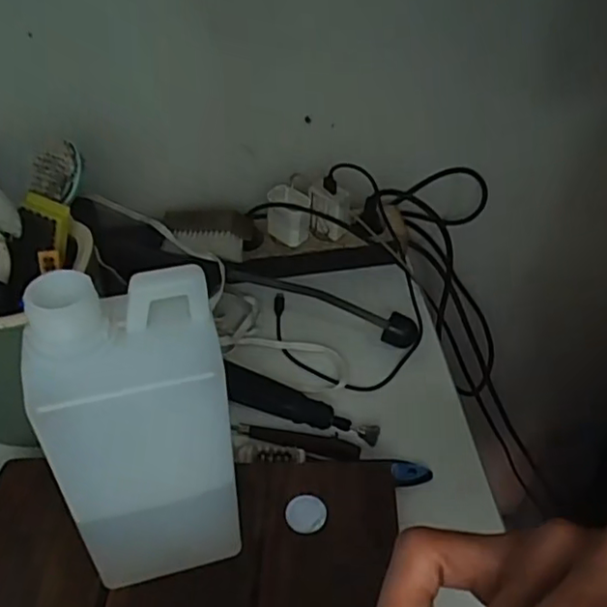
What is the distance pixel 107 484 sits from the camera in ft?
1.02

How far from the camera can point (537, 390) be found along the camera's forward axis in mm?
1013

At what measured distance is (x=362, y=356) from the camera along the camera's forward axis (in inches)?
23.86

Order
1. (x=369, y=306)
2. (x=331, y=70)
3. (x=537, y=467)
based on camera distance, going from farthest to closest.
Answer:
(x=537, y=467) → (x=369, y=306) → (x=331, y=70)

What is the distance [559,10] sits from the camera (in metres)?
0.57

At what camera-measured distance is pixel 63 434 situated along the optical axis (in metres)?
0.28

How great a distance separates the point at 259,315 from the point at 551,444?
66.3 cm

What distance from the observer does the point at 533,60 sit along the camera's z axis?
0.63 meters

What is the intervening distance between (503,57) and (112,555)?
536 mm

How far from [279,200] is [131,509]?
0.36 metres

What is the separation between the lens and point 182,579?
1.268 ft

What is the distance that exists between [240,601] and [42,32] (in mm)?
517

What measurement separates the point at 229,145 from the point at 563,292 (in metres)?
0.53

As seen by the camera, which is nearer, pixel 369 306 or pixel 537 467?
pixel 369 306

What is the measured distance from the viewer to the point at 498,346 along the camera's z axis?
0.97 m

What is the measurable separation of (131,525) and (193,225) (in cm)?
34.4

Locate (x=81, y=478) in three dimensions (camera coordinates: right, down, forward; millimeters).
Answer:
(-107, 85, 302)

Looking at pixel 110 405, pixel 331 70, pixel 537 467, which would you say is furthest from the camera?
pixel 537 467

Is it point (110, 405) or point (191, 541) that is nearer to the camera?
point (110, 405)

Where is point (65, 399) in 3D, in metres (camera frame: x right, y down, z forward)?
(-0.102, 0.041, 0.266)

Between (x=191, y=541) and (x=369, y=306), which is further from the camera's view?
(x=369, y=306)

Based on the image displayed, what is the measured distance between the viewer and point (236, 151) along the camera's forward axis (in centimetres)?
75.0

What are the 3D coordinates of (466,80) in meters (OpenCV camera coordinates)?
(0.160, -0.219, 0.612)
